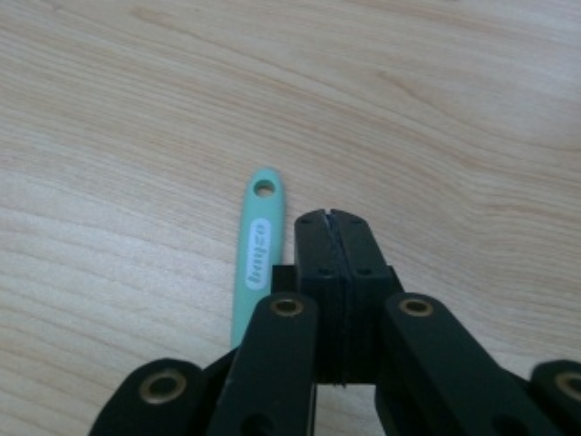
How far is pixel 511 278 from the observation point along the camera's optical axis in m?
0.134

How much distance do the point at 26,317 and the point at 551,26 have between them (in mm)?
244

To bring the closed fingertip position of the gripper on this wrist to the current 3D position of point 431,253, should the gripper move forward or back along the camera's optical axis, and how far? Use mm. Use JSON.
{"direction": "forward", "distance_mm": 25}

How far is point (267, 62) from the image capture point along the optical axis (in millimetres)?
170

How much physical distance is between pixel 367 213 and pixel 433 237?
2.4cm

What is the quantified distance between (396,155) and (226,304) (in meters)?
0.085

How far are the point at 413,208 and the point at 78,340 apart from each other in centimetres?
12.1

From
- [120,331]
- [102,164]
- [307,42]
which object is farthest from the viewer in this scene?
[307,42]

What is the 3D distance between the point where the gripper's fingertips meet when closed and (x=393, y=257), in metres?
0.036

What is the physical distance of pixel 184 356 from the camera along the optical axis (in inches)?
4.88

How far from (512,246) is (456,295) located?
29 millimetres

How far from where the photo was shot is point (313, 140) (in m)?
0.155

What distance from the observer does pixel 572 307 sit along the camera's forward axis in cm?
13.0

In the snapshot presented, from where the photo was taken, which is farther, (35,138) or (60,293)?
(35,138)

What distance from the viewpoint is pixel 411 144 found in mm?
154

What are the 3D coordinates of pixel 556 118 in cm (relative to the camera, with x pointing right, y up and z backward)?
(10.9, 4.0, -15.9)

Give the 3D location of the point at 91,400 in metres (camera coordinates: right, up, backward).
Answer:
(-0.060, -0.055, -0.119)

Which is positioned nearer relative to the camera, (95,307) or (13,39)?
(95,307)

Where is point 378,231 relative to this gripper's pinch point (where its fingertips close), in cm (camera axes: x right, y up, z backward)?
(2.2, 0.2, -2.8)

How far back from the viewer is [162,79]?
166 millimetres

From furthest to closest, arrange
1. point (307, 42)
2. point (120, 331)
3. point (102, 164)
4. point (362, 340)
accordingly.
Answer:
point (307, 42) > point (102, 164) > point (120, 331) > point (362, 340)

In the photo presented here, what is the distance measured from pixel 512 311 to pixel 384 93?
0.096m

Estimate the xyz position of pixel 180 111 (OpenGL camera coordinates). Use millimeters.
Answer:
(-44, 43, -160)

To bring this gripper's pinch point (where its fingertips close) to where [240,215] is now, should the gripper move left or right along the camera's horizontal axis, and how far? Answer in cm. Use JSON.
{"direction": "left", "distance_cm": 2.8}

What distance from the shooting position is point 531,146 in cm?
15.4

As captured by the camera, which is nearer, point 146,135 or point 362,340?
point 362,340

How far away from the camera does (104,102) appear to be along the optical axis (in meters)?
0.161
